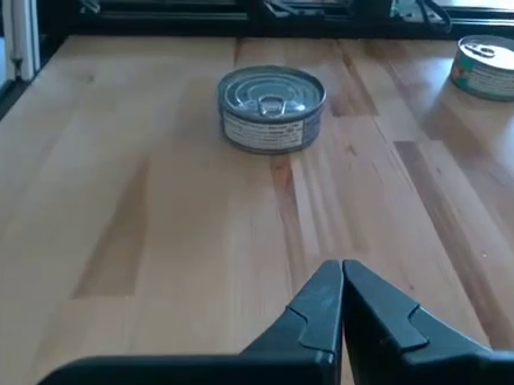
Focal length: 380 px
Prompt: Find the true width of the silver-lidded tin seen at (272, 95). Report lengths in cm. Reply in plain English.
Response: Width-wise, the silver-lidded tin seen at (272, 95) comes in at 7.7 cm.

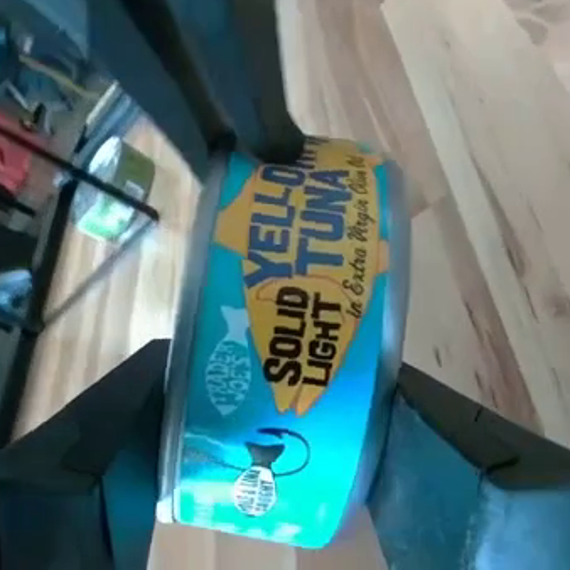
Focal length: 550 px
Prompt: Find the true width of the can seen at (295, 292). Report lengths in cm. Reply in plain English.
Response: Width-wise, the can seen at (295, 292) comes in at 3.4 cm.

